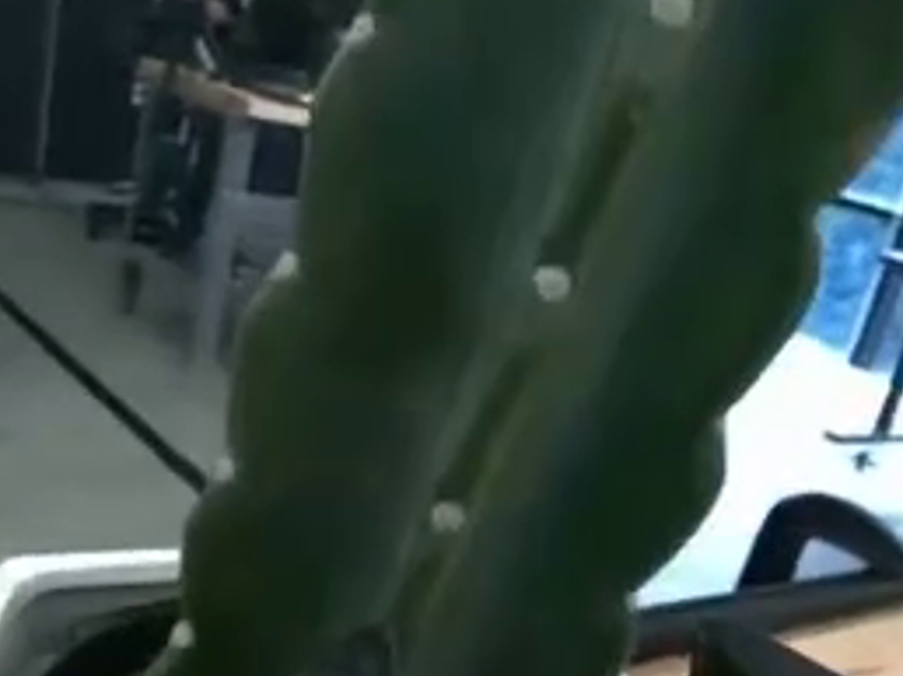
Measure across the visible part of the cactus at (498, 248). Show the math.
Real span ~ 6.5 cm
Edge pixels: (308, 160), (759, 371)
Apparent span = sqrt((759 - 308)**2 + (371 - 160)**2) = 498 px
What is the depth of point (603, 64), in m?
0.121
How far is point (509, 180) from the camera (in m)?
0.137
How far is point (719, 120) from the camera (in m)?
0.133
